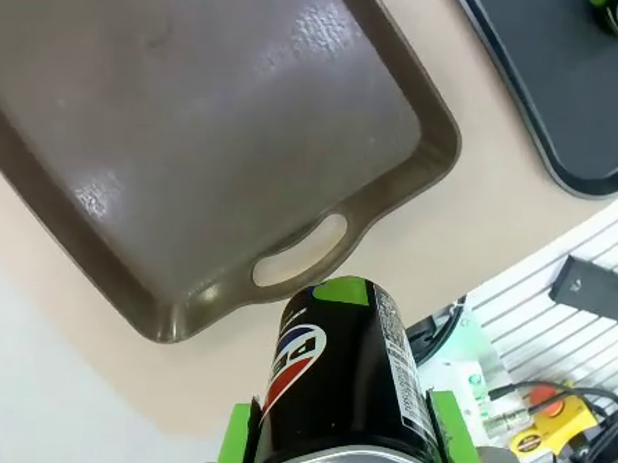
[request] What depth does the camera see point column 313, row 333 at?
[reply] 151 mm
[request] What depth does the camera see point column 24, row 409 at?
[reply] 1423 mm
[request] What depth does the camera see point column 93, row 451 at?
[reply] 1498 mm
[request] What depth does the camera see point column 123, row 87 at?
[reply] 330 mm
